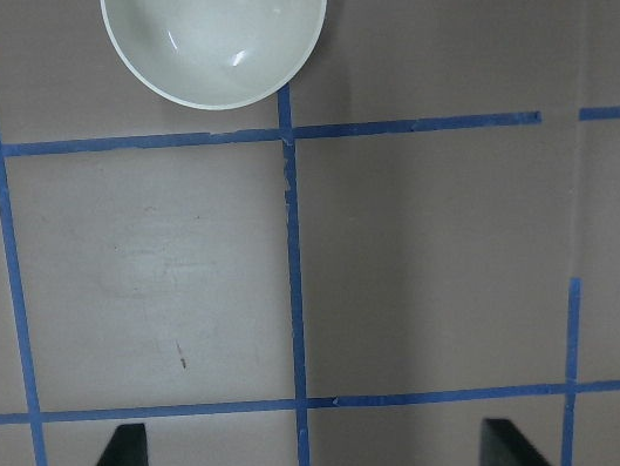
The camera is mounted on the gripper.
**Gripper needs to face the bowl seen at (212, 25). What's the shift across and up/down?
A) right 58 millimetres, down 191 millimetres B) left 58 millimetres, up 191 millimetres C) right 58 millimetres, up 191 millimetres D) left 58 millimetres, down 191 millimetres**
B

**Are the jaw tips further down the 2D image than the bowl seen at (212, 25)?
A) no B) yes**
B

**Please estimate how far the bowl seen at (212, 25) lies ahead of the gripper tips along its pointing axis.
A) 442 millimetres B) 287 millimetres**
B

